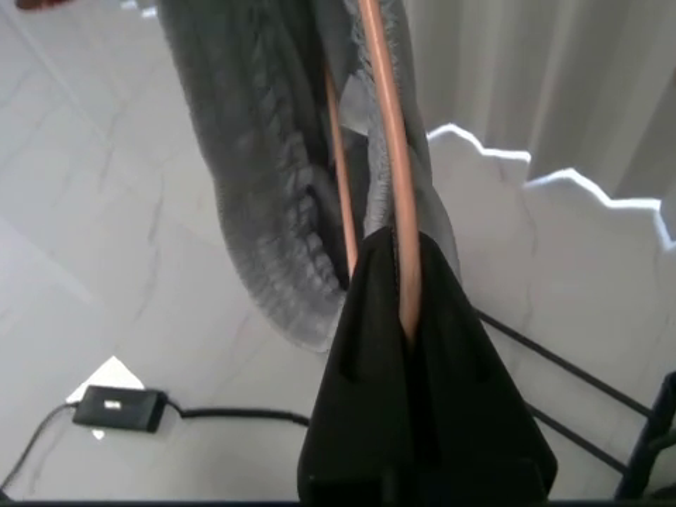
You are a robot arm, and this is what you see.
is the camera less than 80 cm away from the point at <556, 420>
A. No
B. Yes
A
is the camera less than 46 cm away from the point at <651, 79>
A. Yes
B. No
B
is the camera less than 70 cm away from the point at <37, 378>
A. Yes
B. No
B
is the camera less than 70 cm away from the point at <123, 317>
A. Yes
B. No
B
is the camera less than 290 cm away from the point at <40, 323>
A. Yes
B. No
A
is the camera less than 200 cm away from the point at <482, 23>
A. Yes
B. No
A
